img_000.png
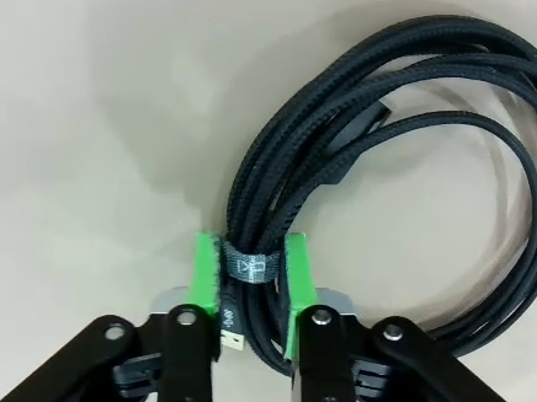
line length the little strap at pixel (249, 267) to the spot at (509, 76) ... 4.2 in.
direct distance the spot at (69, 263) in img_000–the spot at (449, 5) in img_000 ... 6.4 in.
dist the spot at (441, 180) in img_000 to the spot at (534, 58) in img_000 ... 2.2 in.
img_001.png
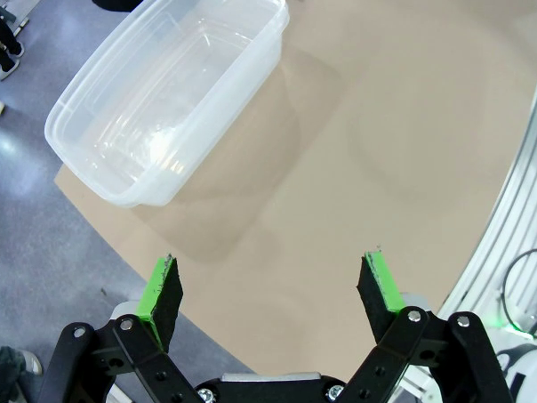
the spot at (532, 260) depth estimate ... 18.6 in.
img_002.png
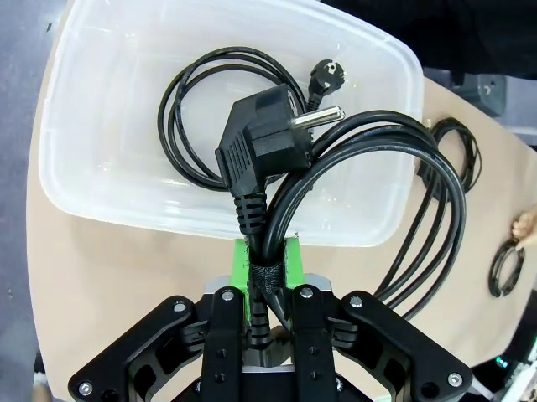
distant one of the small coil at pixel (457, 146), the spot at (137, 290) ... The small coil at pixel (457, 146).
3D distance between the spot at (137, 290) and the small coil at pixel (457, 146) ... 21.0 in.
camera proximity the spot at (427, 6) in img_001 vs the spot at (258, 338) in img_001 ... The spot at (258, 338) in img_001.
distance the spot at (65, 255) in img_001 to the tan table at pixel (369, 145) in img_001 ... 62.7 in.
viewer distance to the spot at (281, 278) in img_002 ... 5.8 in.
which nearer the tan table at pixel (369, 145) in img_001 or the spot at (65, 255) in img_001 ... The tan table at pixel (369, 145) in img_001.
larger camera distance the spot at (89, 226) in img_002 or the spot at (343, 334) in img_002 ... The spot at (89, 226) in img_002.
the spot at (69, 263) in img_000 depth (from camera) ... 6.2 in.
